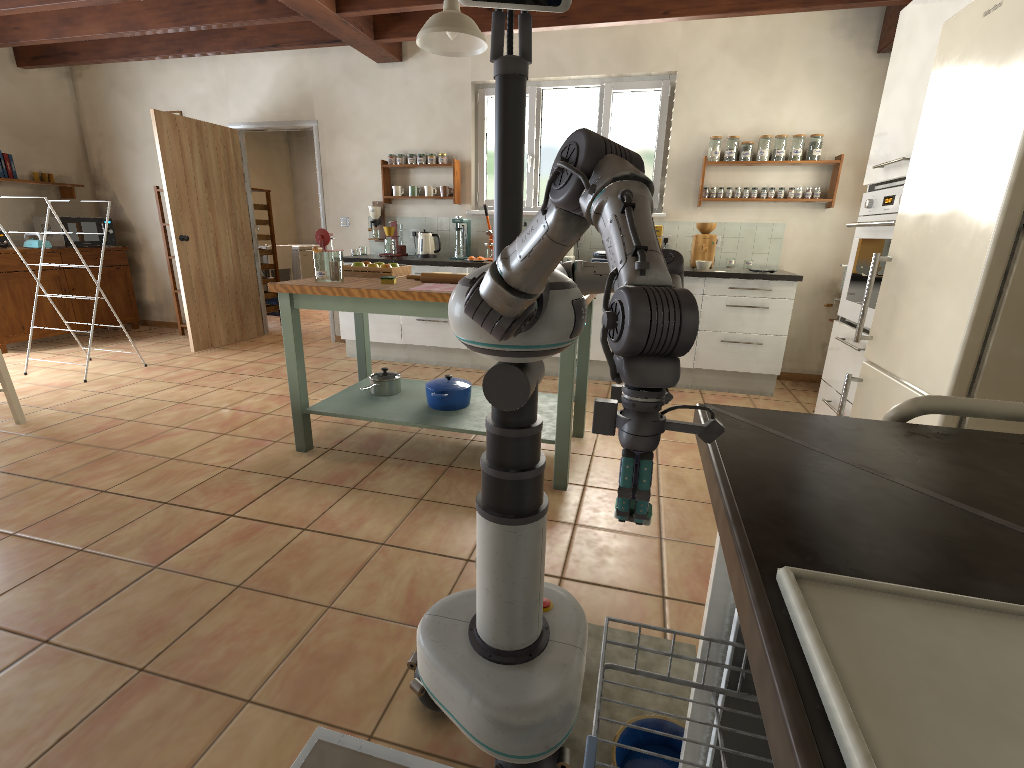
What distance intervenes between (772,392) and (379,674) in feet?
11.14

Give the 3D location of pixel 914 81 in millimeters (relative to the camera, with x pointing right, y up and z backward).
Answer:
(1613, 1212, -1990)

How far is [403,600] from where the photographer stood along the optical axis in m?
1.59

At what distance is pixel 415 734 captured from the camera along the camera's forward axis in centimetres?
117.3

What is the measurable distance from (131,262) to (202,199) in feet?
6.00

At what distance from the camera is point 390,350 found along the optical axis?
443.8 cm

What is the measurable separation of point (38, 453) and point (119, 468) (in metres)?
0.54

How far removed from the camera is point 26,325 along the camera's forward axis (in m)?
4.54

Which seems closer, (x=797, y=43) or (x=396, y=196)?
(x=797, y=43)

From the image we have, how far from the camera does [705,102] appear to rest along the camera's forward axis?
3.76 metres

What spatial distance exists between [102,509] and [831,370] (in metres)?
3.42

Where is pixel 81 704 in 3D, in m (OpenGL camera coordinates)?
(-1.064, -0.792, -1.227)

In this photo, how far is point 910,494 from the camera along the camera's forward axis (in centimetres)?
49.3

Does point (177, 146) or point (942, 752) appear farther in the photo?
point (177, 146)

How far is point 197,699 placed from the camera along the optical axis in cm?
124.7

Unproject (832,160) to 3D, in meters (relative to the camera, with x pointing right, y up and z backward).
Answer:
(2.289, 1.597, -3.547)

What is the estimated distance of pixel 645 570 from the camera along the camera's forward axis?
5.790 ft

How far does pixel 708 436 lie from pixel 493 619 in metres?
0.80

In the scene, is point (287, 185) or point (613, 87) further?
point (287, 185)

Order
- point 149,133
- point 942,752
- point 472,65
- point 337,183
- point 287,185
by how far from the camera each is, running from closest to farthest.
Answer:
point 942,752 → point 472,65 → point 337,183 → point 149,133 → point 287,185

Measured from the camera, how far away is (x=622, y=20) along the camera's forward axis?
3.34 meters

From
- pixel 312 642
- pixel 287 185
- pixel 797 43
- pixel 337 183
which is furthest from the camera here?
pixel 287 185

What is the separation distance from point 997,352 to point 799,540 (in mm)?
1494
